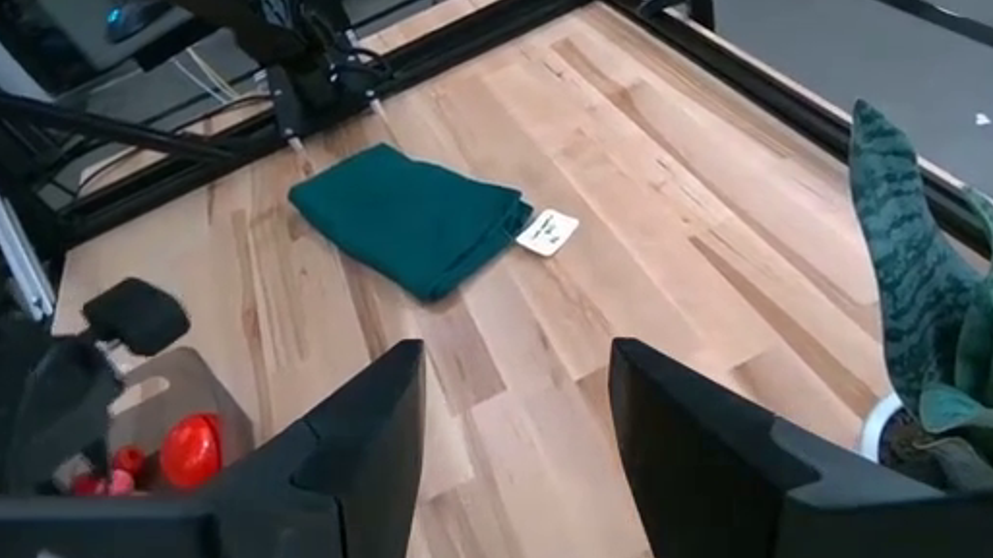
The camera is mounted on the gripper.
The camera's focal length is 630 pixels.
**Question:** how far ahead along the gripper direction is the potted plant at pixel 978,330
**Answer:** Approx. 114 mm.

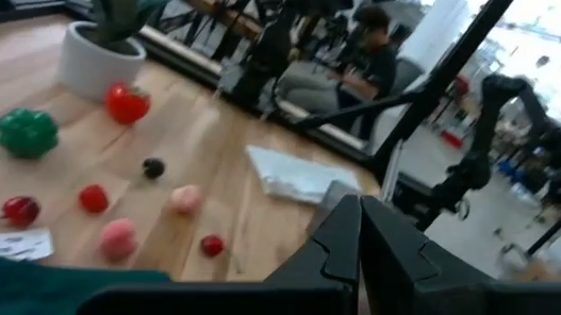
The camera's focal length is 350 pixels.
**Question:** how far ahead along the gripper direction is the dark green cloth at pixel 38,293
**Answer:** Approx. 93 mm.

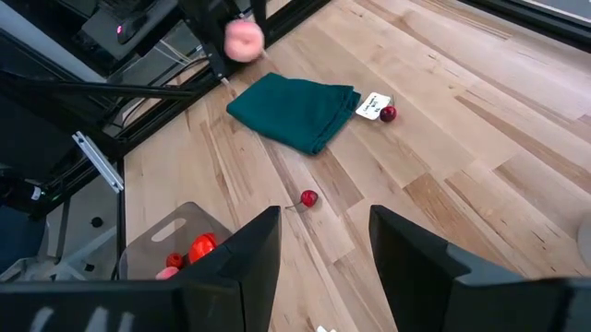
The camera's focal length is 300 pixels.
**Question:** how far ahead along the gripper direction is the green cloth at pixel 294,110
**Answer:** Approx. 428 mm.

